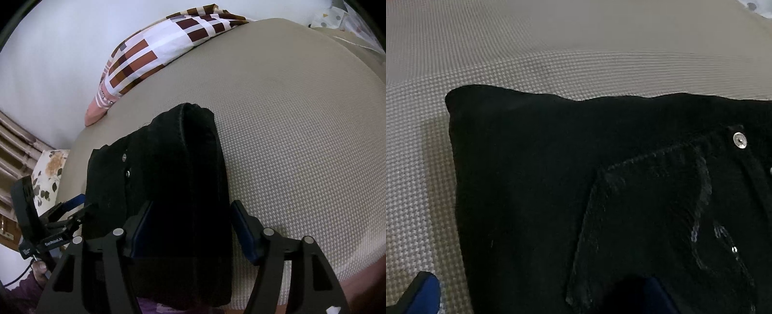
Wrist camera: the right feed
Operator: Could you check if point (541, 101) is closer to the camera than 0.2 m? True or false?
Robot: True
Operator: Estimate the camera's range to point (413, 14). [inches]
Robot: About 10.2 in
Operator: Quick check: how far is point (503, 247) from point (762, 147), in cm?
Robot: About 14.9 cm
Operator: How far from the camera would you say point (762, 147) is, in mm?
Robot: About 154 mm
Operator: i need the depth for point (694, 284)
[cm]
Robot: About 11.2 cm
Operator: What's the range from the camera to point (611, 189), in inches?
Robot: About 5.0 in
